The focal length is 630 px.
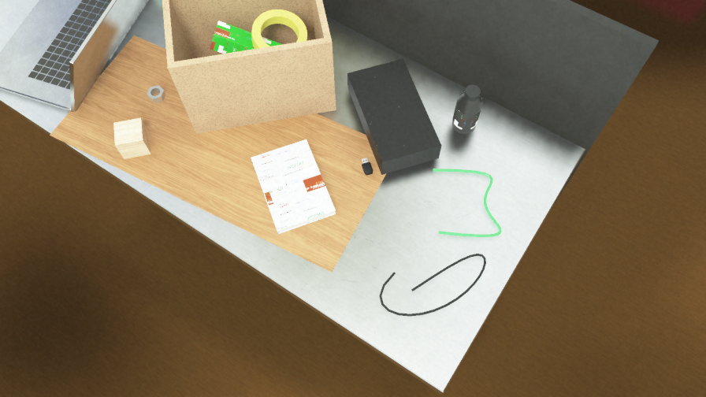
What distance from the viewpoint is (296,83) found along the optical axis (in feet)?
4.056

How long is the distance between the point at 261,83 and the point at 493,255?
1.827 ft

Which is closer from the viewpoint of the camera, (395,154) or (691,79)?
(395,154)

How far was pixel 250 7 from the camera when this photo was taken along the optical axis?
1.289 meters

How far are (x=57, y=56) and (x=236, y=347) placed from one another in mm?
1070

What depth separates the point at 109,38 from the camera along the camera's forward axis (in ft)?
4.320

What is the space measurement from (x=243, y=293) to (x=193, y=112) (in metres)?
1.005

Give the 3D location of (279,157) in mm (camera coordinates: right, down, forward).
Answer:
(-150, -83, 1277)

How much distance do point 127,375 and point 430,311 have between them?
4.187 ft

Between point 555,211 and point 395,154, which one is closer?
point 395,154

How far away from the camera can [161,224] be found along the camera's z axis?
2244 millimetres

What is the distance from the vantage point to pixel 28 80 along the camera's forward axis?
1.373m

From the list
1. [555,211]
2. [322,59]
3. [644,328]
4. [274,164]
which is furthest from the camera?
[555,211]

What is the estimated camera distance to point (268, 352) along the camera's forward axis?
6.693 ft

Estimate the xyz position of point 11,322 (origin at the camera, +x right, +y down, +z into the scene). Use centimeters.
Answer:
(-113.9, 41.4, 209.1)

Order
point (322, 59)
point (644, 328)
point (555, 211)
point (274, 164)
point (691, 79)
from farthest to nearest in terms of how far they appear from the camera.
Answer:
point (691, 79), point (555, 211), point (644, 328), point (274, 164), point (322, 59)

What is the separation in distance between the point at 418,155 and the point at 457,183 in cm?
9.9

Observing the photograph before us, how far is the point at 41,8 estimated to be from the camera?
1.465m

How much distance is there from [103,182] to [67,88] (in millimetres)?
1022

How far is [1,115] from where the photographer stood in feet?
8.062

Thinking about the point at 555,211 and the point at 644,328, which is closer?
the point at 644,328

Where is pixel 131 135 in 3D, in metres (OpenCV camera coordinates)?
(-0.445, -0.126, 1.257)

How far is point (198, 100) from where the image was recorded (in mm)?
1225
